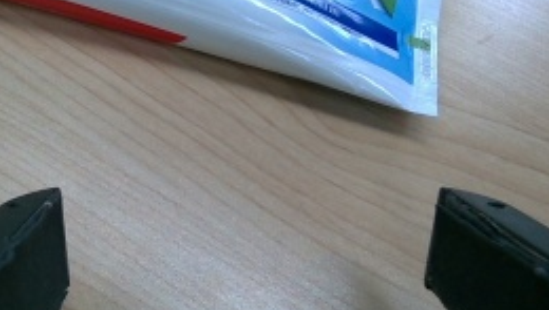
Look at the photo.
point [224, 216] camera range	4.9 in
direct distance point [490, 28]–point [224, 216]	5.0 in
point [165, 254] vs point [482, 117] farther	Point [482, 117]
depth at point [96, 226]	4.5 in
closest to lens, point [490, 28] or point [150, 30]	Point [150, 30]
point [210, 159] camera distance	5.2 in
